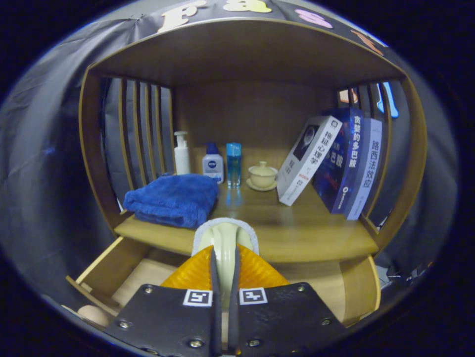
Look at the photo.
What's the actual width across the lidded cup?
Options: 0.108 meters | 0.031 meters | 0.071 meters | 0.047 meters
0.071 meters
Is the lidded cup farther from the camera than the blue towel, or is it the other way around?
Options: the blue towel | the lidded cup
the lidded cup
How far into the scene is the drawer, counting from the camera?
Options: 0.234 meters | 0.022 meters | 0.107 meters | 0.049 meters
0.234 meters
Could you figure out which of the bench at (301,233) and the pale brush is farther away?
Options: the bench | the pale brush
the bench
